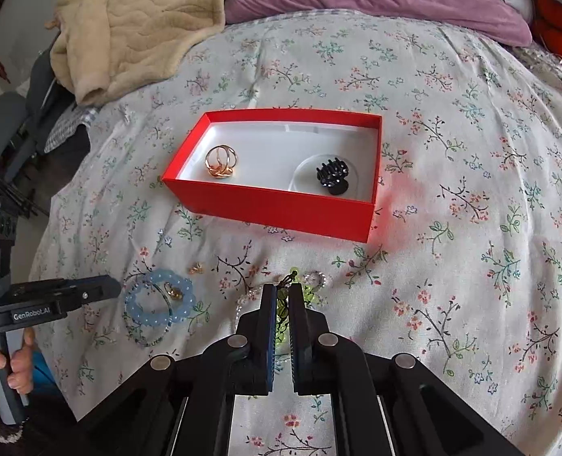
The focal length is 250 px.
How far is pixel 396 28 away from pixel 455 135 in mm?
247

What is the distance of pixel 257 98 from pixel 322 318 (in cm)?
30.7

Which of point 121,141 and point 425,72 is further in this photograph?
point 121,141

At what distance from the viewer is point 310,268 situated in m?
0.192

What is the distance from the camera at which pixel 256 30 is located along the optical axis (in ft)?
1.204

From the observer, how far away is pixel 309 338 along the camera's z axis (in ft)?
0.259

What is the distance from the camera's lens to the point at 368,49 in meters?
0.283

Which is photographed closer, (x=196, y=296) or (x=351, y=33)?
(x=196, y=296)

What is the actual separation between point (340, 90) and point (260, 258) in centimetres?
23.8

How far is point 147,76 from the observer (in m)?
0.401

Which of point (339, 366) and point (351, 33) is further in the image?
point (351, 33)

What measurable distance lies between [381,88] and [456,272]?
0.243 m

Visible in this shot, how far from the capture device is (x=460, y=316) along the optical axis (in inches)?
5.50

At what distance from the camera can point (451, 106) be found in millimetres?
226

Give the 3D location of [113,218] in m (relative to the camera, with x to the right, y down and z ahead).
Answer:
(-0.223, -0.013, 0.278)

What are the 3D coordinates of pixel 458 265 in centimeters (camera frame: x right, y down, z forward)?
(13.8, 2.9, 15.6)

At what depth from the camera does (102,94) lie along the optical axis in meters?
0.502
